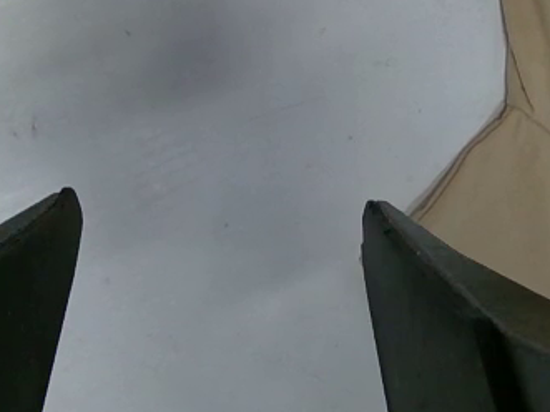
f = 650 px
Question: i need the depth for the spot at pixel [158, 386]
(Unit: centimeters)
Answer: around 29.4 cm

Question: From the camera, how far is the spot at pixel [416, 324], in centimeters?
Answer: around 10.7 cm

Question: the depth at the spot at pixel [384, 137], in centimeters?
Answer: around 28.8 cm

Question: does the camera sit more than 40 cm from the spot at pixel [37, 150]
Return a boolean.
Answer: false

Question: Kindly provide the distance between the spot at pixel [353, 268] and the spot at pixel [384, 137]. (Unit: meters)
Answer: around 0.062 m

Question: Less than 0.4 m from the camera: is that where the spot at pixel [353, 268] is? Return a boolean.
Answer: true

